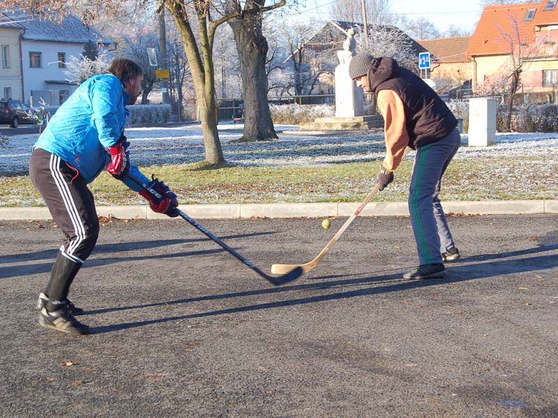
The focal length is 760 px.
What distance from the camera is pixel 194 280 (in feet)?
20.5

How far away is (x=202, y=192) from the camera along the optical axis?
1127cm

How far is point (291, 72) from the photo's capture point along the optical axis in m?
61.5

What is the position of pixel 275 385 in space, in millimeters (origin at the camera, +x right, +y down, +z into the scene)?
(-16, 886, 3787)

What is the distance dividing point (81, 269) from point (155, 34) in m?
60.1

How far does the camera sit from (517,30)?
48500mm

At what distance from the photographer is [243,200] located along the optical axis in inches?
402

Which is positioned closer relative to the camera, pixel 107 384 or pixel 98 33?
pixel 107 384

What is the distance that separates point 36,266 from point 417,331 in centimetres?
382

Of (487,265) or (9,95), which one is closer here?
(487,265)

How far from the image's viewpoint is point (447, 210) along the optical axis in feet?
30.7

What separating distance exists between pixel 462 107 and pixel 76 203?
23.9 m

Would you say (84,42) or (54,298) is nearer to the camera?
(54,298)

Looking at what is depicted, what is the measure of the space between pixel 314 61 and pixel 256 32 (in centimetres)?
3928

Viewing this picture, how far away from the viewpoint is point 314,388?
12.2ft

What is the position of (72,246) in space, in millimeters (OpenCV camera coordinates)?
(-1304, 240, 4766)

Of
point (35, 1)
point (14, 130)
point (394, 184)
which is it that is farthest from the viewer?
point (14, 130)

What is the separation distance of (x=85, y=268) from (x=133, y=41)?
6046 centimetres

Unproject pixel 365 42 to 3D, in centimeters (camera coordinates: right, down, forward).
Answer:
(508, -973, 4422)

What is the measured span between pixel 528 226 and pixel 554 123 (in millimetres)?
17863

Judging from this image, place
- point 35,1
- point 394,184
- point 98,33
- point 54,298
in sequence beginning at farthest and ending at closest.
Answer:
1. point 98,33
2. point 35,1
3. point 394,184
4. point 54,298

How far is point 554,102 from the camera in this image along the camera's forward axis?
39.7 meters

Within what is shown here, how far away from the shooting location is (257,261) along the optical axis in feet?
23.0
